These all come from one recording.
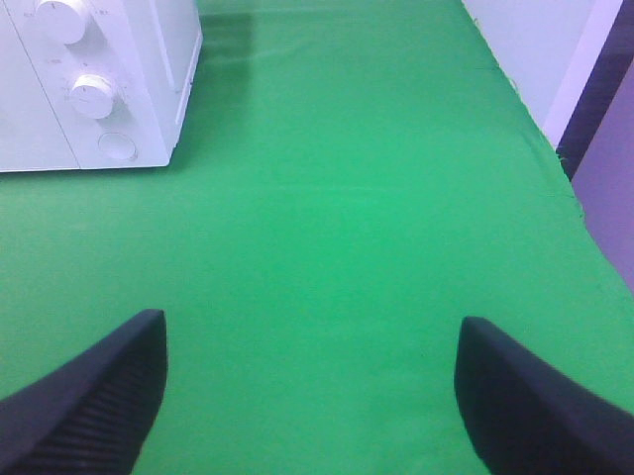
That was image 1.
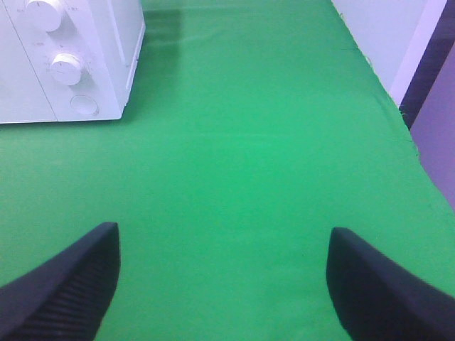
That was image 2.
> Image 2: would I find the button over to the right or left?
left
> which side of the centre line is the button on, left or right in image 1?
left
